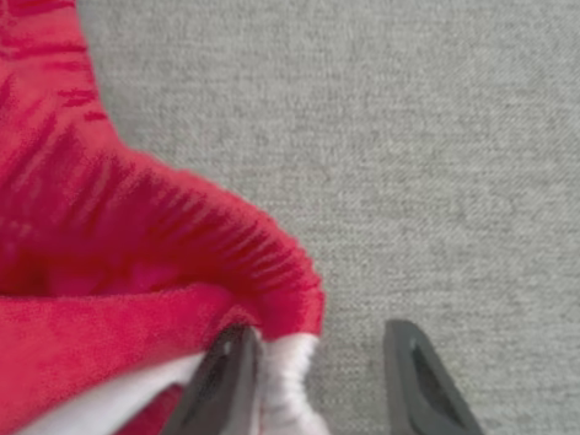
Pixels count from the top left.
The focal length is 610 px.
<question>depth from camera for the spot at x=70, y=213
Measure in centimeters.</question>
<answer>The spot at x=70, y=213 sits about 8.4 cm away.</answer>
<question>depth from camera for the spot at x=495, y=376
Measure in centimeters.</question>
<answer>The spot at x=495, y=376 sits about 10.0 cm away.</answer>
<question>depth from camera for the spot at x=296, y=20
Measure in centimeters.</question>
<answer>The spot at x=296, y=20 sits about 15.1 cm away.</answer>
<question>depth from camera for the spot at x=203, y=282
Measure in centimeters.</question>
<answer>The spot at x=203, y=282 sits about 9.9 cm away.</answer>
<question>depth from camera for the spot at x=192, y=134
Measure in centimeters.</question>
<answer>The spot at x=192, y=134 sits about 12.8 cm away.</answer>
